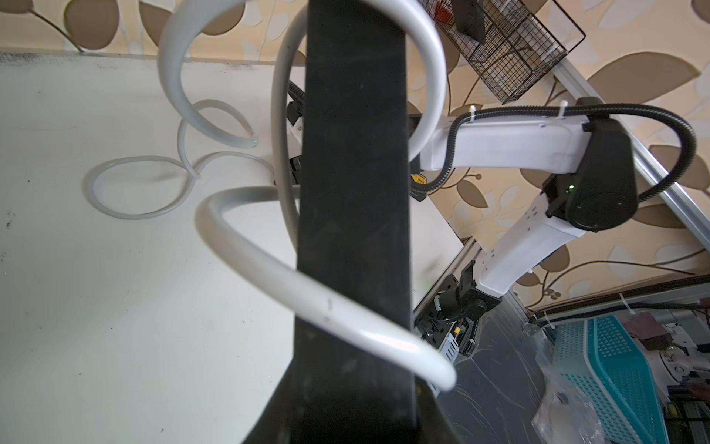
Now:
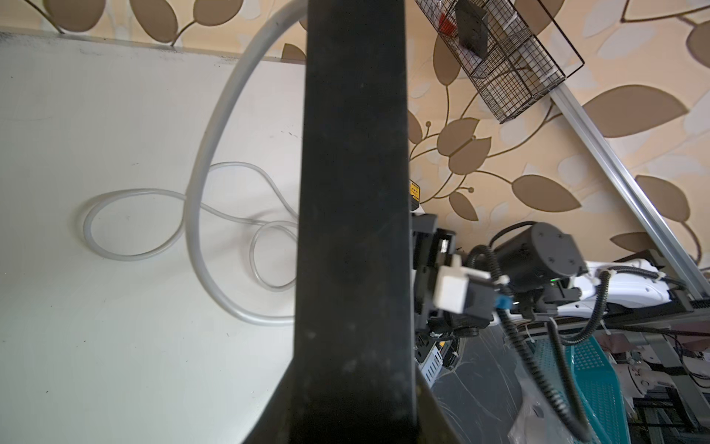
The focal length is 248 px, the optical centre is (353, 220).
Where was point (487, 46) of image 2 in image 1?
[485, 28]
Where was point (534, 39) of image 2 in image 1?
[532, 17]
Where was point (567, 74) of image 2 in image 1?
[568, 49]
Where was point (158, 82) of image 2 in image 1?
hidden
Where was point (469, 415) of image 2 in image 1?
[489, 401]
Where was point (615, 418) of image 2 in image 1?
[647, 404]
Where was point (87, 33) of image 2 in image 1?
[103, 50]
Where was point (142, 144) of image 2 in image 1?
[157, 147]
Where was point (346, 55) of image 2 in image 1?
moved
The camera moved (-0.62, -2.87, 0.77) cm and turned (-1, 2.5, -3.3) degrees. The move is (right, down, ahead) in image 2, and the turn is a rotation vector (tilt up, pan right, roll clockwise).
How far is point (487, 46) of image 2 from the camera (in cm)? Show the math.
Match in image 1: (485, 28)
Lens distortion: small, but non-square pixels can throw off triangulation
Depth by eye ~ 56.0 cm
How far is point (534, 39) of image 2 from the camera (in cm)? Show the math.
Match in image 1: (532, 17)
Lens distortion: small, but non-square pixels can throw off triangulation
Depth by eye ~ 52.9 cm
